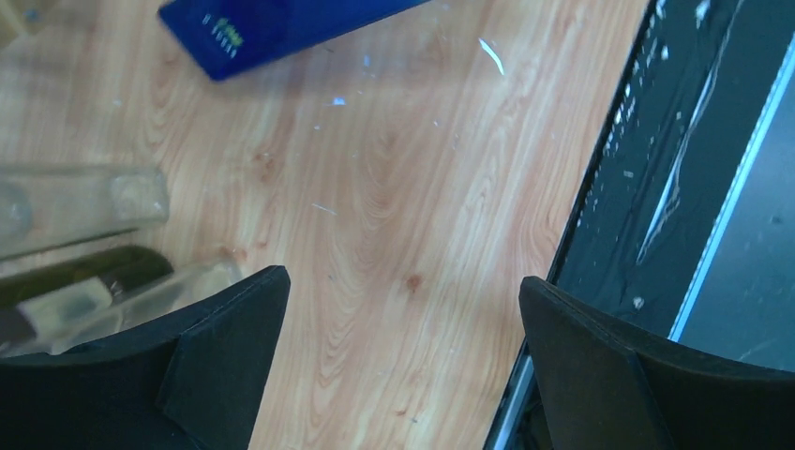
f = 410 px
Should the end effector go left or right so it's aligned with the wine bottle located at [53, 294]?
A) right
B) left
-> B) left
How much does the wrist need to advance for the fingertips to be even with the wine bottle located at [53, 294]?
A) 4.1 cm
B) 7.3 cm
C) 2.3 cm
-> A) 4.1 cm
